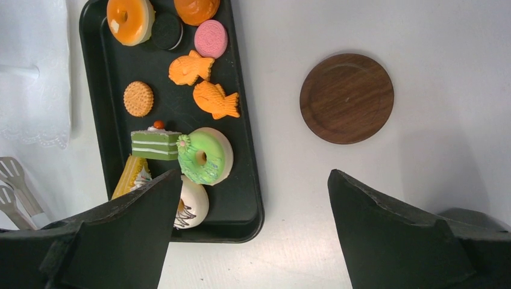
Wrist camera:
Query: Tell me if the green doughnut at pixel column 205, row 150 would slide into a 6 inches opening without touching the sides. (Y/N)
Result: Y
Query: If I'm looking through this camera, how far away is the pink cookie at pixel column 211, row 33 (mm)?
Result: 306 millimetres or so.
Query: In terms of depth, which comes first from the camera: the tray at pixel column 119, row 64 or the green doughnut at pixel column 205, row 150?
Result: Should be the green doughnut.
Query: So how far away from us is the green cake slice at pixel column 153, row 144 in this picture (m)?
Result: Depth: 0.329 metres.
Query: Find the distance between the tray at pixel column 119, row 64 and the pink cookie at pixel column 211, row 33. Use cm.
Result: 16.4 centimetres
